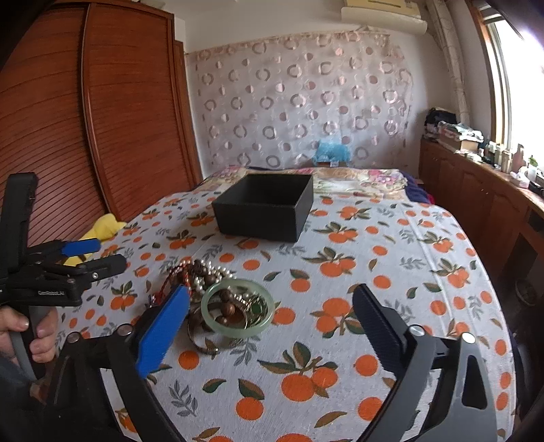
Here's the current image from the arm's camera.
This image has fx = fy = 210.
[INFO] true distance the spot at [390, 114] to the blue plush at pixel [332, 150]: 73.6 centimetres
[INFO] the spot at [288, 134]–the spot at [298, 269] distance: 202.2 centimetres
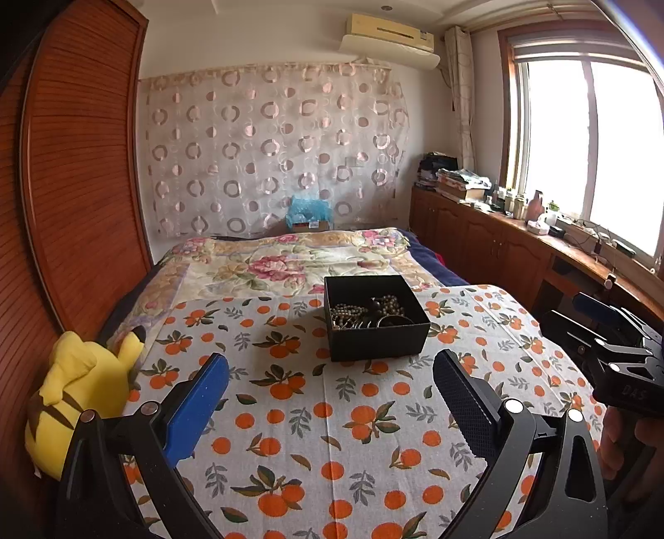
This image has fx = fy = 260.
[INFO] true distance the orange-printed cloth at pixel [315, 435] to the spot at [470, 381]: 20.5 centimetres
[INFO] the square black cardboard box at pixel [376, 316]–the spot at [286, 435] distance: 21.2 centimetres
